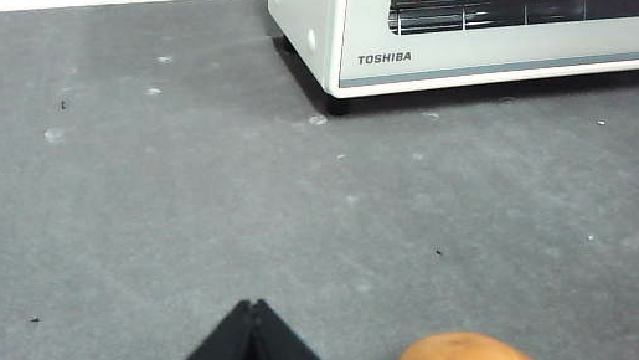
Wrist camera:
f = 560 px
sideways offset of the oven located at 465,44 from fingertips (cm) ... right: 15.8
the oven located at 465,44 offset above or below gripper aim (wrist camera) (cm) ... up: 3.6
